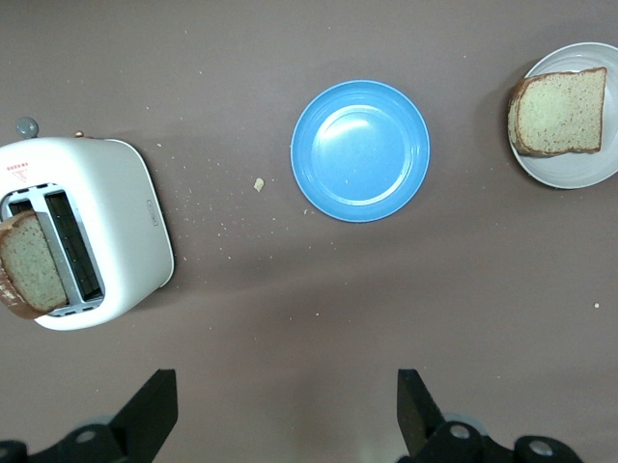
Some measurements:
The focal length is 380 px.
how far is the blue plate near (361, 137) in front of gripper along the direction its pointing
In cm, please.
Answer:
about 39.7 cm
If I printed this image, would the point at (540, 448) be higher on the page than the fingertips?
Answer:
no
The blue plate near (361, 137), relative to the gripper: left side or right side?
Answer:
right
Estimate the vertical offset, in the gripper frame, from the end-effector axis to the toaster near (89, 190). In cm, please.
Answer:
up: 9.0 cm
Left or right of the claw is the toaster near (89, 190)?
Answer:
left
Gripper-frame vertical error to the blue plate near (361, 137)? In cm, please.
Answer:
up: 17.1 cm
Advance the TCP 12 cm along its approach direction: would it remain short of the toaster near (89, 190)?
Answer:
yes
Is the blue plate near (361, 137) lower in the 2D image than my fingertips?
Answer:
no
